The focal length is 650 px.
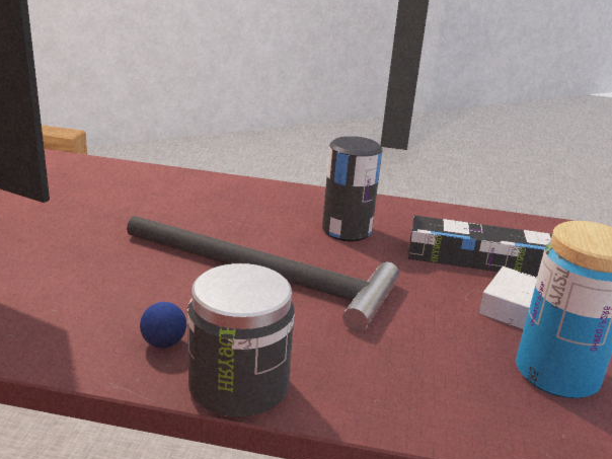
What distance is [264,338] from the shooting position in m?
0.500

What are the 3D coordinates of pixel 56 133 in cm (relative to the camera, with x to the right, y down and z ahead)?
(-70.3, -27.1, 182.9)

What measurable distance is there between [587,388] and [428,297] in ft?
0.650

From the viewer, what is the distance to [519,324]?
0.682 meters

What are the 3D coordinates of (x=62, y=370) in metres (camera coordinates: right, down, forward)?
(-0.214, 0.124, 0.571)

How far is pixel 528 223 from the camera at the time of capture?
3.041 feet

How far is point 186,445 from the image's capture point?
56.61 inches

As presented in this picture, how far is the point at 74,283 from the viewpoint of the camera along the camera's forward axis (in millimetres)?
700

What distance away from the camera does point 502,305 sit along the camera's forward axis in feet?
2.245

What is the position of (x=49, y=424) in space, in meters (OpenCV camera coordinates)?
(-0.579, 0.438, 1.465)

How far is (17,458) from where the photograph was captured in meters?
1.370

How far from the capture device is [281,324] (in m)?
0.511

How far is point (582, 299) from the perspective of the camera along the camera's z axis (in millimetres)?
538

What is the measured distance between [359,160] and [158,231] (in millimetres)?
255
